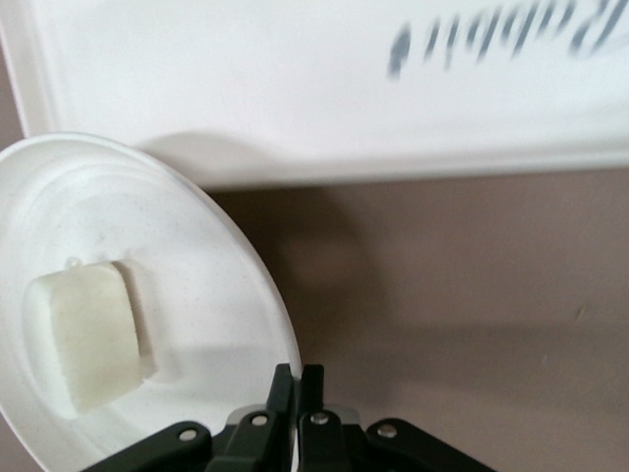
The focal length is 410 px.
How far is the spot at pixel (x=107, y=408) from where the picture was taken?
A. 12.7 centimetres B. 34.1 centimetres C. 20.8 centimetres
C.
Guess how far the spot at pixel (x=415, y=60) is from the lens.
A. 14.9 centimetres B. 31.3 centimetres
A.
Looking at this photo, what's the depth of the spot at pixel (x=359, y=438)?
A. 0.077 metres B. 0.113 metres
B.
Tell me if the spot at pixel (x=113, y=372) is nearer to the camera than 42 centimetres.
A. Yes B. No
A.
